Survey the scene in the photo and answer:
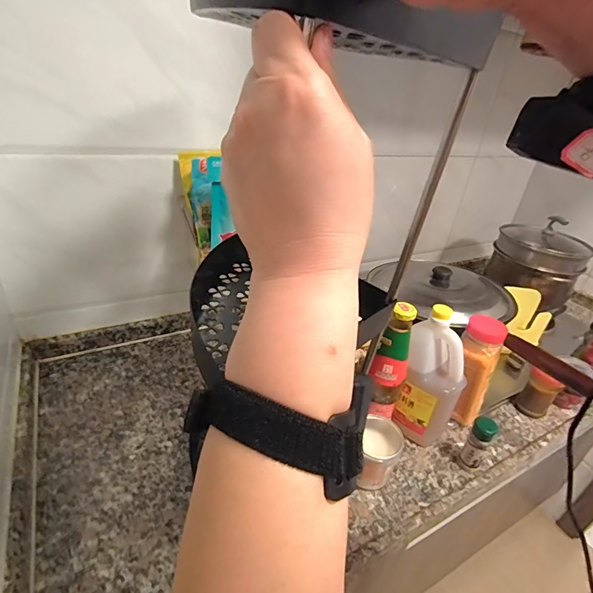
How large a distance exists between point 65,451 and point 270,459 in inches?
23.80

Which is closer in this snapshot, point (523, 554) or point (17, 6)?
point (17, 6)

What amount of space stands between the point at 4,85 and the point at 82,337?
1.528ft

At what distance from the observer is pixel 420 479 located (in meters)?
0.619

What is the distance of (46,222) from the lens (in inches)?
25.96

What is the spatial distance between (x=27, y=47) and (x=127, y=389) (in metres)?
0.579

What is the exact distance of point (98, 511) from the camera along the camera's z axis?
520mm

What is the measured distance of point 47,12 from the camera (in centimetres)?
53.4

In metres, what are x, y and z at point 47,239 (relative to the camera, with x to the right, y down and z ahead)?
(-0.453, -0.104, 0.670)

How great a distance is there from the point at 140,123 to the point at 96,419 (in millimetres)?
529

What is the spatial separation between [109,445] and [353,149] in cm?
64.4

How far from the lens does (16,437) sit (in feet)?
1.819

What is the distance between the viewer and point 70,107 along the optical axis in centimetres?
59.9

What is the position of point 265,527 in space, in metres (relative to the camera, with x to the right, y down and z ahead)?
(-0.012, 0.090, 0.143)

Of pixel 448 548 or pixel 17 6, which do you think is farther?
pixel 448 548

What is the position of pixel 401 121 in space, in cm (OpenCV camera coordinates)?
(27.2, -45.1, 94.9)

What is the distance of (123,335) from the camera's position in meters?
0.817

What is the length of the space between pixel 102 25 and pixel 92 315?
1.704 ft

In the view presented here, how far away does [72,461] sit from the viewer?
581 mm

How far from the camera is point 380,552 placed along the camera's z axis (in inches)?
20.21

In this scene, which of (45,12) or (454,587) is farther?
(454,587)

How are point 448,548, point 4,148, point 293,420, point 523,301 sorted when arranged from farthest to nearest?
point 448,548
point 523,301
point 4,148
point 293,420

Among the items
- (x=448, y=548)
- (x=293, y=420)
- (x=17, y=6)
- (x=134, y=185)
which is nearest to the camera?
(x=293, y=420)
